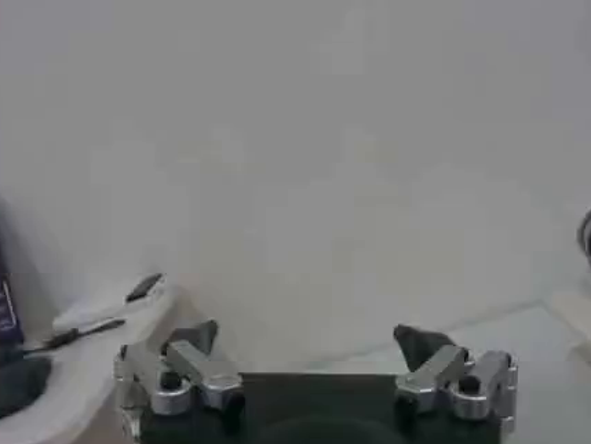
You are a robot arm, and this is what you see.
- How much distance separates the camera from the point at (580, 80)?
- 62.0 centimetres
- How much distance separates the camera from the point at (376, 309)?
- 72.3 centimetres
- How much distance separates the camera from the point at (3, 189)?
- 73.9 centimetres
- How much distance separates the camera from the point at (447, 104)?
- 64.5 centimetres
